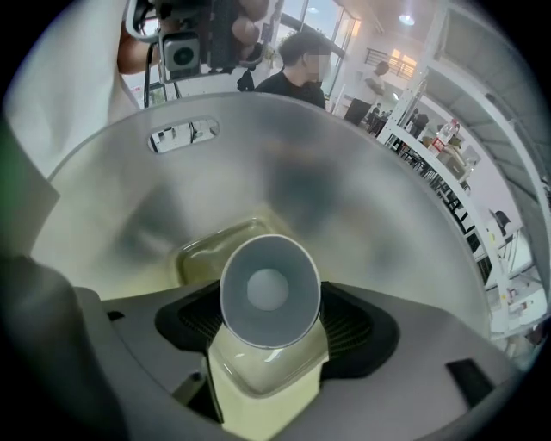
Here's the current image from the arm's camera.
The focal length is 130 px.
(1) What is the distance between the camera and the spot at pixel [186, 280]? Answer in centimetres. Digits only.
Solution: 21.6
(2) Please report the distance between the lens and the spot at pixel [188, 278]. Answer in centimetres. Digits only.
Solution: 22.0
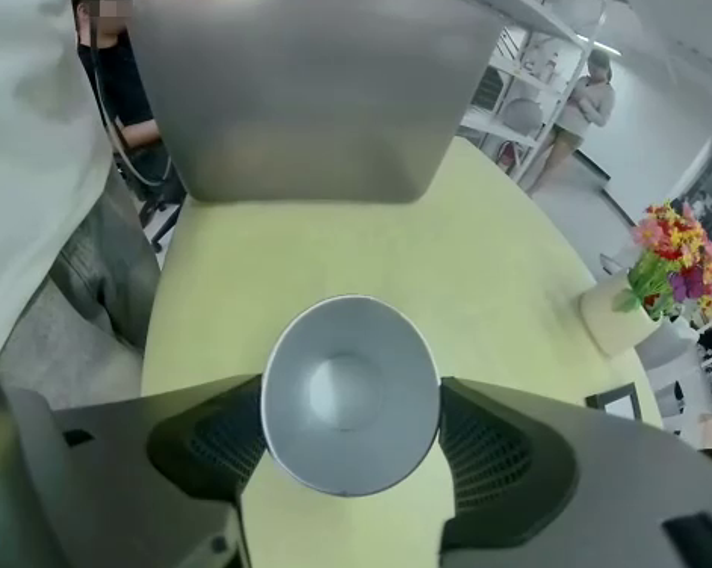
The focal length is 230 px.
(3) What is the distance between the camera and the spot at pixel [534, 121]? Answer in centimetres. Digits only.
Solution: 119.6
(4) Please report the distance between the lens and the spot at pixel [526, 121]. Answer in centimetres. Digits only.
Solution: 121.8
